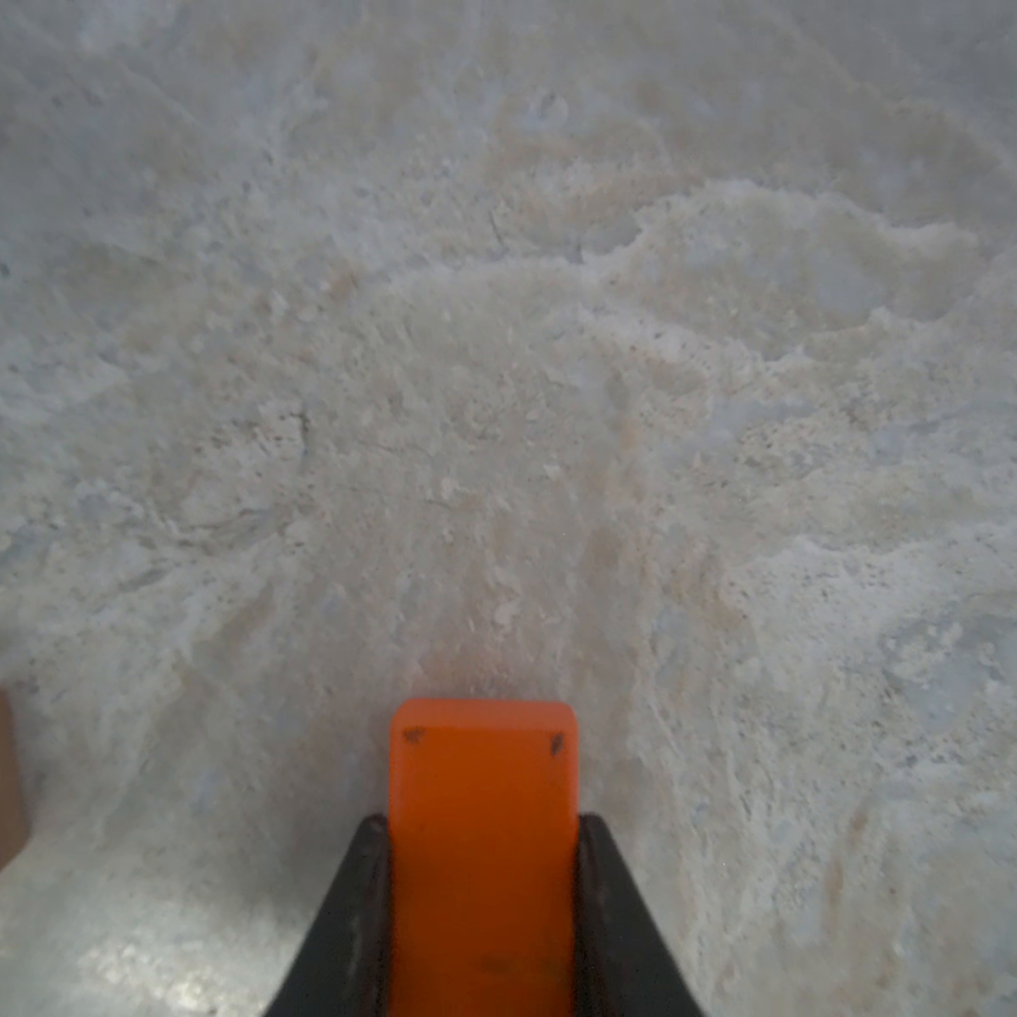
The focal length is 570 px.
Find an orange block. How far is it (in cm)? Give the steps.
Position in the image: (480, 757)
Opposite edges: (392, 858), (574, 858)
Span in the image = 574 − 392 = 182 px
Real span ≈ 2.8 cm
Depth = focal length × real span / span in the image = 570 × 2.8 / 182 = 8.8 cm
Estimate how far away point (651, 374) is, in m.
0.111
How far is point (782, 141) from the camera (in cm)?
11.7
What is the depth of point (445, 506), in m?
0.103
